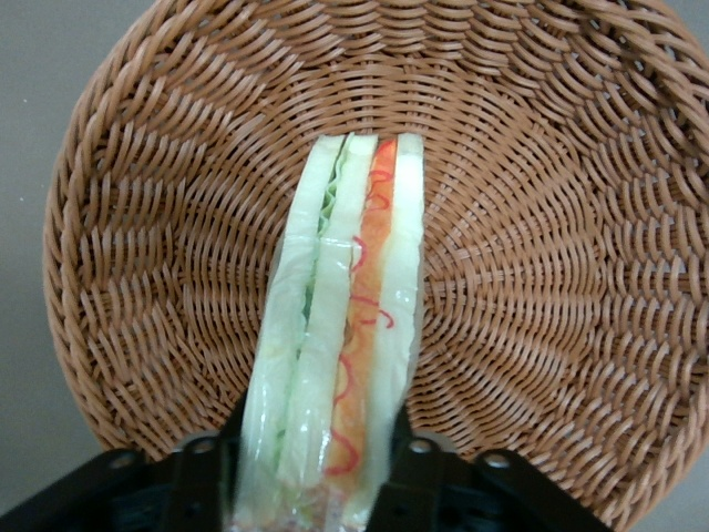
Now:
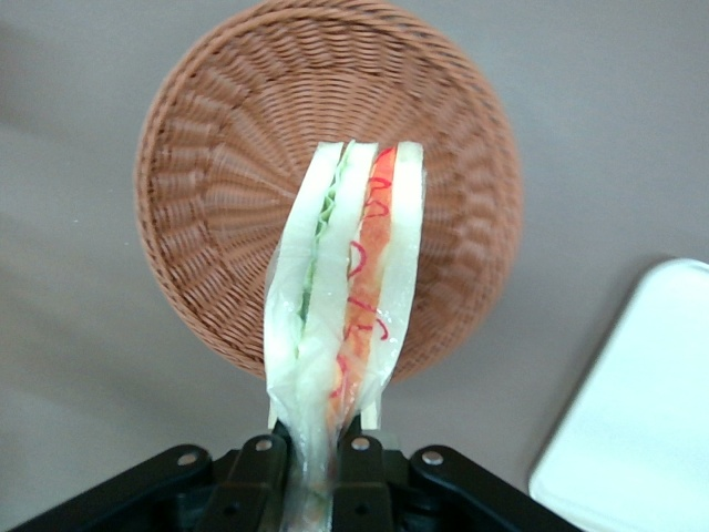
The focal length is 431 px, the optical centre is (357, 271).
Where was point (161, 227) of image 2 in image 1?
[93, 216]
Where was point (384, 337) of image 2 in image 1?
moved
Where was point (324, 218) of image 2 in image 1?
moved
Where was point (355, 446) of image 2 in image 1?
on the gripper
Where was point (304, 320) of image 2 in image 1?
moved
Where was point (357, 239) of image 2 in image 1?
moved
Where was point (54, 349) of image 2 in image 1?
out of view
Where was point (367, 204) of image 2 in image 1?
moved
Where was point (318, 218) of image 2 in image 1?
moved
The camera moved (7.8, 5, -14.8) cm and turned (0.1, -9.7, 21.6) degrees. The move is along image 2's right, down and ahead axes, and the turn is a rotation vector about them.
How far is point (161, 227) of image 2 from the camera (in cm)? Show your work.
Same point in image 1: (93, 216)
Lens distortion: small
With the camera's turn undone = (93, 216) rotated by (-0.1, 9.7, -21.6) degrees = (182, 301)
Disparity in y = 301 - 227 = 74 px
Pixels from centre = 301 - 271 = 30 px
Depth = (focal length * move down - pixels from centre * move ahead) / disparity = (431 * 5 - 30 * (-14.8)) / 74 = (2155 - (-444)) / 74 = 2599 / 74 = 35.1 cm
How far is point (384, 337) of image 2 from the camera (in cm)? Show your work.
Same point in image 1: it moved, so can't triangulate
Estimated depth ≈ 14.2 cm
